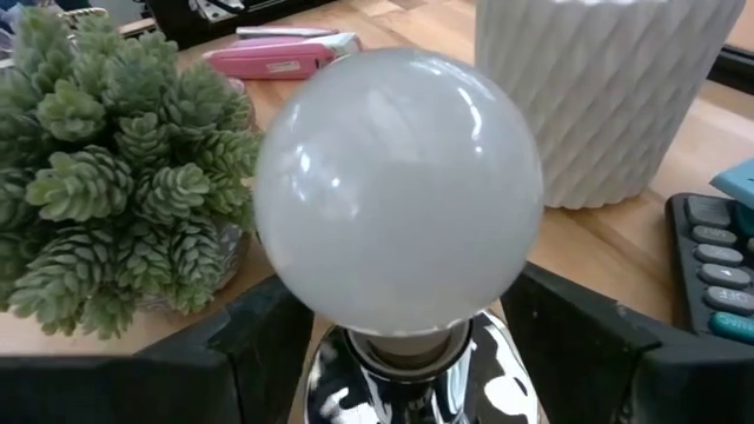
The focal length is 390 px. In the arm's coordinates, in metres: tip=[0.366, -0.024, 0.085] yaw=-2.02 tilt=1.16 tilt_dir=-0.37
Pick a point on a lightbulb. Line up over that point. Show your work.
Lightbulb: at (398, 187)
Going straight down, the gripper lands at: (414, 276)
Offset right in the image ~ 0.001 m
Offset up in the image ~ -0.018 m (as if seen from straight overhead; perspective puts the point's pixel above the landing spot)
Image right, in the arm's axes = (cos(yaw), sin(yaw)) = (cos(-2.02), sin(-2.02)) = (-0.434, -0.901)
Image up, in the arm's axes = (-sin(yaw), cos(yaw)) = (0.901, -0.434)
Move = offset right * image right + offset up * image up = 0.001 * (-0.434, -0.901) + (-0.018) * (0.901, -0.434) = (-0.017, 0.007) m
Target = tip + move = (0.366, -0.024) + (-0.017, 0.007) = (0.349, -0.017) m
Length of the move = sqrt((-0.017)**2 + 0.007**2) = 0.018 m
Already lined up (within 0.02 m)? 0.018 < 0.02, so yes
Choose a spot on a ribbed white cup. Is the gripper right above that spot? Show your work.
Ribbed white cup: at (607, 81)
Going straight down, the gripper lands at: (414, 276)
Offset right in the image ~ 0.089 m
Offset up in the image ~ 0.093 m
Image right, in the arm's axes = (cos(yaw), sin(yaw)) = (cos(-2.02), sin(-2.02)) = (-0.434, -0.901)
Image up, in the arm's axes = (-sin(yaw), cos(yaw)) = (0.901, -0.434)
Move = offset right * image right + offset up * image up = 0.089 * (-0.434, -0.901) + 0.093 * (0.901, -0.434) = (0.045, -0.121) m
Target = tip + move = (0.366, -0.024) + (0.045, -0.121) = (0.411, -0.145) m
Length of the move = sqrt(0.045**2 + (-0.121)**2) = 0.129 m
Lined up (within 0.02 m)? 0.129 >= 0.02, so no
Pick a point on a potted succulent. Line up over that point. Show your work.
Potted succulent: at (112, 177)
Going straight down, the gripper lands at: (414, 276)
Offset right in the image ~ -0.096 m
Offset up in the image ~ 0.034 m
Image right, in the arm's axes = (cos(yaw), sin(yaw)) = (cos(-2.02), sin(-2.02)) = (-0.434, -0.901)
Image up, in the arm's axes = (-sin(yaw), cos(yaw)) = (0.901, -0.434)
Move = offset right * image right + offset up * image up = -0.096 * (-0.434, -0.901) + 0.034 * (0.901, -0.434) = (0.072, 0.072) m
Target = tip + move = (0.366, -0.024) + (0.072, 0.072) = (0.438, 0.048) m
Length of the move = sqrt(0.072**2 + 0.072**2) = 0.102 m
Already lined up (within 0.02 m)? 0.102 >= 0.02, so no
